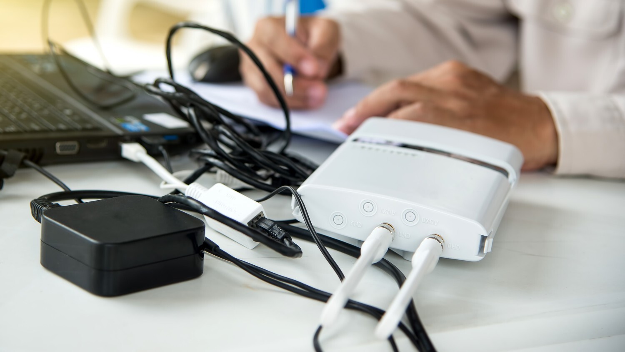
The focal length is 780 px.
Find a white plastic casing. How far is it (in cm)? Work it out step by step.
Pixel: (415, 187)
Edge pixels: (302, 185), (512, 187)
Size in the image = sqrt((512 - 302)^2 + (187 - 185)^2) = 210 px
Actual size ≈ 15.1 cm
Distance = focal length * actual size / size in the image = 780 * 15.1 / 210 = 56.1 cm
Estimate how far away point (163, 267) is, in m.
0.485
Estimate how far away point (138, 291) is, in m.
0.483
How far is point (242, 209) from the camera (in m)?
0.544
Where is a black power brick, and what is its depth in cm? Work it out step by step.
Pixel: (121, 244)
Edge pixels: (41, 242), (202, 247)
Size in the image = sqrt((202 - 41)^2 + (247 - 242)^2) = 161 px
Actual size ≈ 10.0 cm
Distance = focal length * actual size / size in the image = 780 * 10.0 / 161 = 48.4 cm
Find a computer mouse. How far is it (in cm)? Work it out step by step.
Pixel: (216, 65)
Edge pixels: (188, 70), (238, 61)
Size in the image = sqrt((238 - 188)^2 + (70 - 61)^2) = 51 px
Actual size ≈ 6.6 cm
Distance = focal length * actual size / size in the image = 780 * 6.6 / 51 = 100.9 cm
